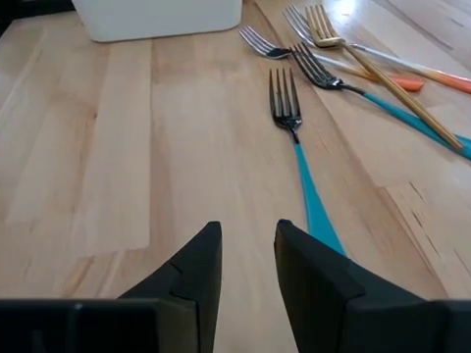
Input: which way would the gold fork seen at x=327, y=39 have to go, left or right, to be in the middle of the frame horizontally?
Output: left
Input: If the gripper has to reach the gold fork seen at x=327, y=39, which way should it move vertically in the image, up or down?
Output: up
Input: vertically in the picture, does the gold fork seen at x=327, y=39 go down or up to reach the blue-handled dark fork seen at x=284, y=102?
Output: down
